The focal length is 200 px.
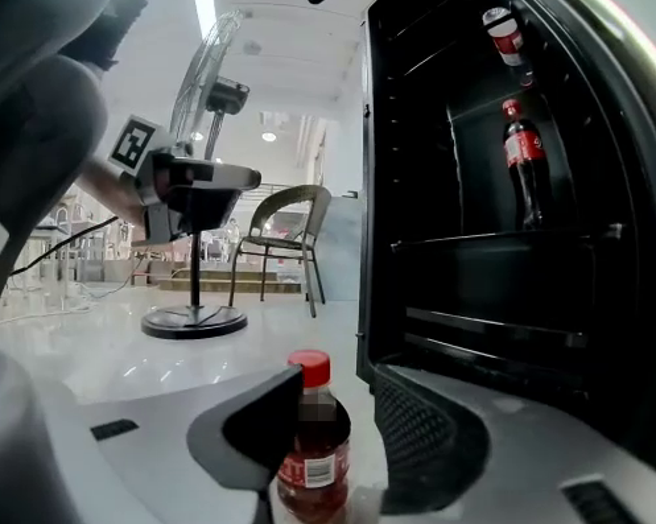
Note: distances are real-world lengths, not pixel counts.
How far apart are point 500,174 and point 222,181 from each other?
592 millimetres

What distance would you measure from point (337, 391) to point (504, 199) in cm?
58.3

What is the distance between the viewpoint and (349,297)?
61.95 inches

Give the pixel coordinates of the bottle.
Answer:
[312, 457]

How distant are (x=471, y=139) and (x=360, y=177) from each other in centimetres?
165.5

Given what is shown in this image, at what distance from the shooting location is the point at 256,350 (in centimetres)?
53.0

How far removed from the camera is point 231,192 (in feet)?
0.768

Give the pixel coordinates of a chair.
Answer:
(284, 238)

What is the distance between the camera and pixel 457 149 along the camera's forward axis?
1.571ft

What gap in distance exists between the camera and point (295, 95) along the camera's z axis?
277.8 cm

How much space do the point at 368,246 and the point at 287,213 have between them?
124.85 inches

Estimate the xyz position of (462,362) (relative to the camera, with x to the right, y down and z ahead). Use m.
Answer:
(0.186, 0.138, 0.220)

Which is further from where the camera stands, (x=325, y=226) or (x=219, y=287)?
(x=219, y=287)

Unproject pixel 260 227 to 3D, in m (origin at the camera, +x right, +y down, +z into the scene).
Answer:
(-0.347, -0.178, 0.998)

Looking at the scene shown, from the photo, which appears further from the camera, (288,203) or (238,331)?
(288,203)

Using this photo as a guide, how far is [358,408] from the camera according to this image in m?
0.289

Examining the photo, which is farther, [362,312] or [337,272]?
[337,272]

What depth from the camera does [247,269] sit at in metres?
2.321

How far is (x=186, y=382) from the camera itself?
32.4cm
